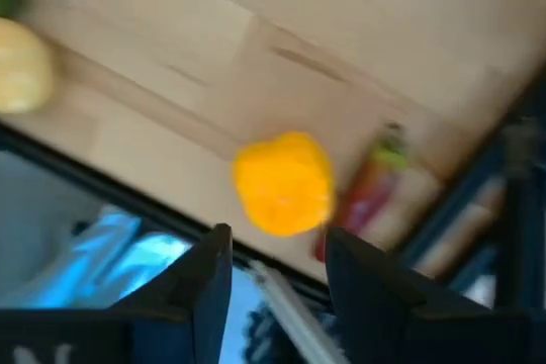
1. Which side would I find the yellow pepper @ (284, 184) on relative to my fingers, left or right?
Right.
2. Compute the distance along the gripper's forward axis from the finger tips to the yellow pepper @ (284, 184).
10.7 cm.
